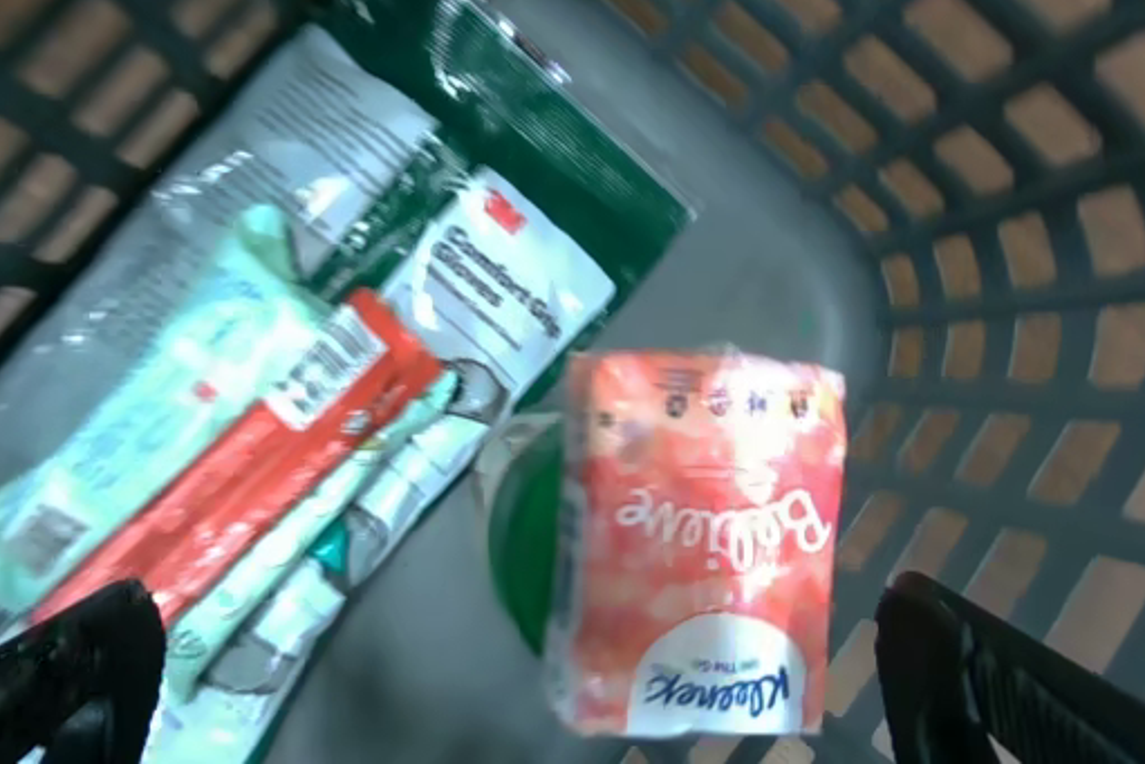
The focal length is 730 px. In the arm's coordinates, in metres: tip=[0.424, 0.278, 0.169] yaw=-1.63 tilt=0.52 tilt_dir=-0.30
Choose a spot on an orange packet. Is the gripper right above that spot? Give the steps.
Orange packet: pixel (702, 527)
Where the gripper would land: (456, 485)
Offset right in the picture ≈ 0.041 m
Offset up in the picture ≈ 0.005 m, ignoring height (the point only appears below the landing spot because of the viewpoint)
Picture right, in the arm's axes = (cos(yaw), sin(yaw)) = (cos(-1.63), sin(-1.63)) = (-0.059, -0.998)
Picture up, in the arm's axes = (-sin(yaw), cos(yaw)) = (0.998, -0.059)
Move = offset right × picture right + offset up × picture up = 0.041 × (-0.059, -0.998) + 0.005 × (0.998, -0.059) = (0.003, -0.041) m
Goal = tip + move = (0.424, 0.278) + (0.003, -0.041) = (0.427, 0.237) m
Distance to move = √(0.003² + (-0.041)²) = 0.041 m
Lined up (within 0.02 m)? 0.041 ≥ 0.02, so no
